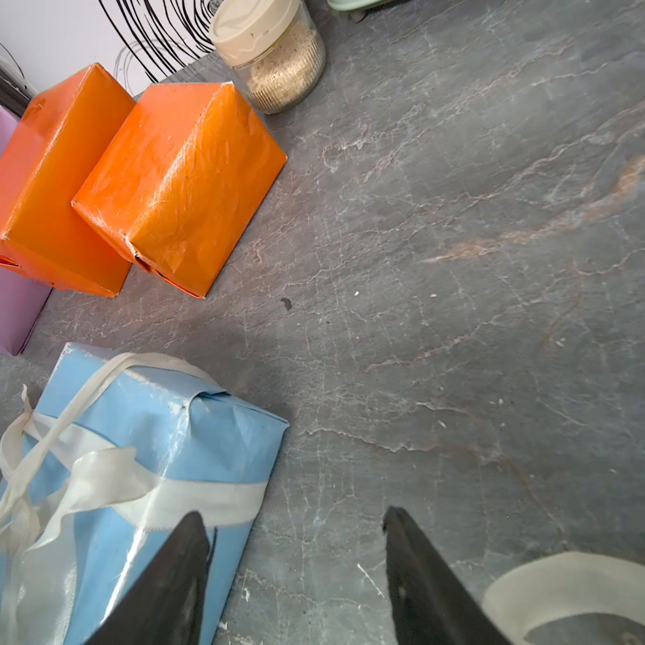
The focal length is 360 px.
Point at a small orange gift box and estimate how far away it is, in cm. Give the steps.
Location: (170, 195)
Endpoints: (131, 260), (234, 88)
Size in pixels = √((234 - 131)² + (260 - 88)²) = 200 px
True size ≈ 13.4 cm
Depth = focal length · true size / size in pixels = 360 · 13.4 / 200 = 24.1 cm
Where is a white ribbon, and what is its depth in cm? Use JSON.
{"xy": [23, 529], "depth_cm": 16.7}
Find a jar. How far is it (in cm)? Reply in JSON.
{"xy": [267, 41], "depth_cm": 28.3}
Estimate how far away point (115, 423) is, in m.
0.180
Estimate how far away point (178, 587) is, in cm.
7.2
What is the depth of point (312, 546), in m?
0.189
